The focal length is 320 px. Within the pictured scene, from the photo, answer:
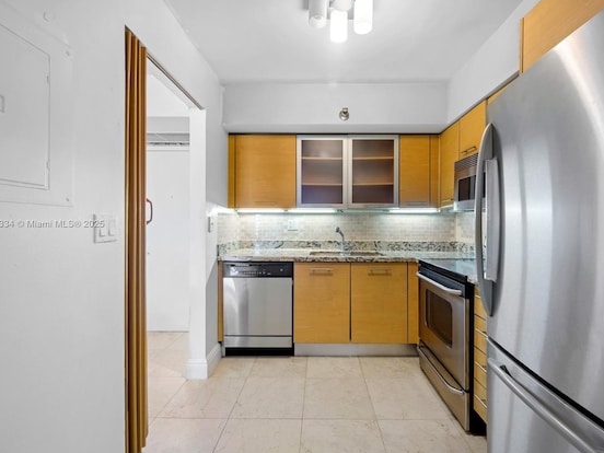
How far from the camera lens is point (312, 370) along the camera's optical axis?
2648mm

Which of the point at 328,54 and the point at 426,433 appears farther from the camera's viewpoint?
the point at 328,54

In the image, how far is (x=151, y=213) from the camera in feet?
11.7

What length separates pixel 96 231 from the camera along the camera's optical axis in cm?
128

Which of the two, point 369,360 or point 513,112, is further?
point 369,360

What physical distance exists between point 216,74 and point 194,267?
1.70 m

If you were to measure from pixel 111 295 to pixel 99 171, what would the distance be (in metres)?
0.52

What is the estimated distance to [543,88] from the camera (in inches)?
32.9

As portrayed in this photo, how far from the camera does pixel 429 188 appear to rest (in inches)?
124

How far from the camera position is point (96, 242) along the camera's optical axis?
4.19ft

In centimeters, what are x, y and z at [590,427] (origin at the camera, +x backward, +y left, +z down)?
(-70, -66, 46)

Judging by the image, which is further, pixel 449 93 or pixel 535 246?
pixel 449 93

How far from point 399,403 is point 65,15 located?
264 centimetres

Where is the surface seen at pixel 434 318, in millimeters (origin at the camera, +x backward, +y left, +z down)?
(-2271, -972, 674)

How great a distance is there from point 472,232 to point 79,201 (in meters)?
3.04

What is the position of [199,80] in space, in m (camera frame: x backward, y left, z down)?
(-2.44, 0.78, -1.12)

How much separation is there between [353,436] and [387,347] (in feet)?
3.96

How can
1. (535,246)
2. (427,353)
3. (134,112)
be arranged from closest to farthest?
(535,246) → (134,112) → (427,353)

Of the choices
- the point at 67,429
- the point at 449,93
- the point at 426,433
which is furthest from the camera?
the point at 449,93

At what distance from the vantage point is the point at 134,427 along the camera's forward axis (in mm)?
1525

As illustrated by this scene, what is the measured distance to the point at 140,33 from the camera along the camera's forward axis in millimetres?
1632

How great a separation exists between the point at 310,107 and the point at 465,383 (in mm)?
2508

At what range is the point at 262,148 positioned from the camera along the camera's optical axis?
323 cm
